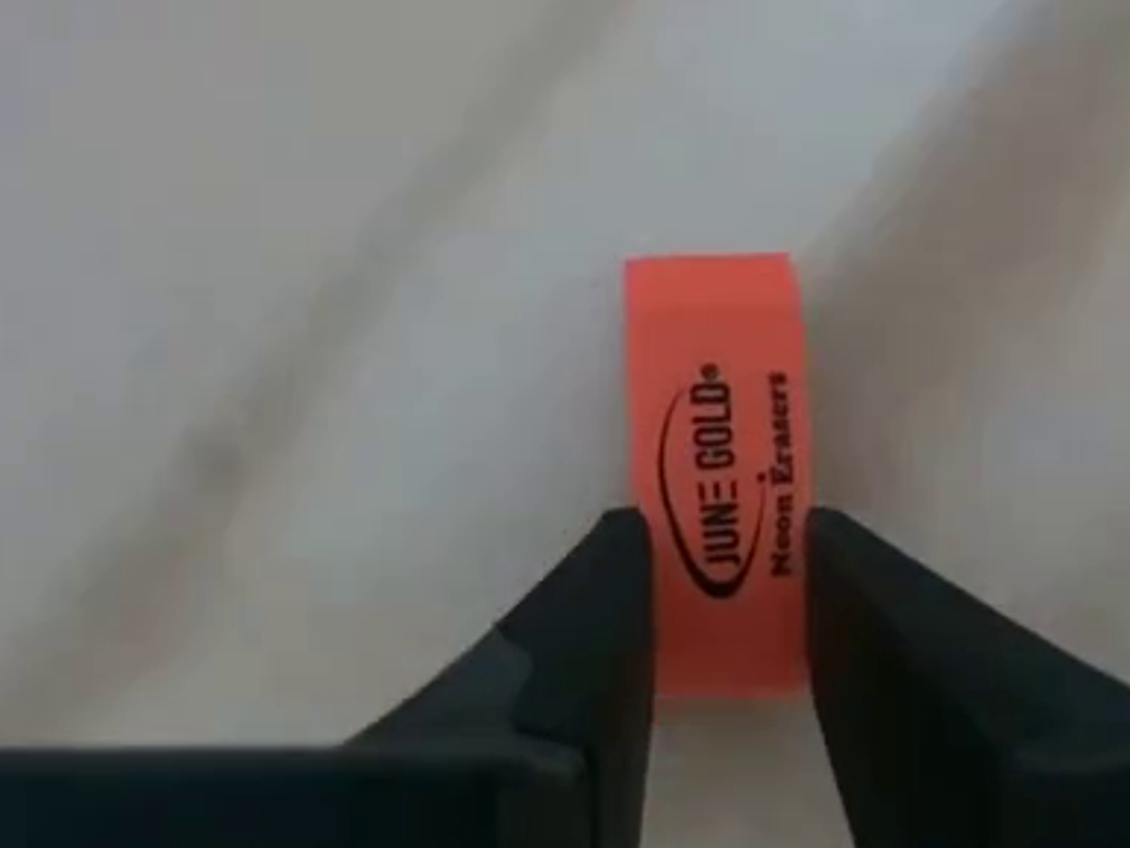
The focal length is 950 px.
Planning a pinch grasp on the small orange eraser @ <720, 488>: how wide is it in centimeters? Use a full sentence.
The breadth of the small orange eraser @ <720, 488> is about 2.0 cm.
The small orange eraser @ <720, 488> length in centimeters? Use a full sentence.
The physical length of the small orange eraser @ <720, 488> comes to roughly 4.8 cm.
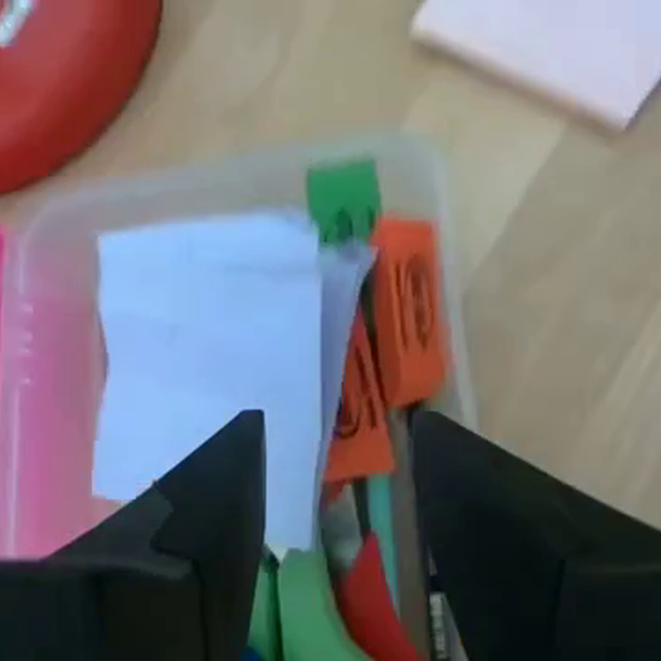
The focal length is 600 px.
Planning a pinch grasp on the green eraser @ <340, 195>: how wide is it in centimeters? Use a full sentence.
The breadth of the green eraser @ <340, 195> is about 2.1 cm.
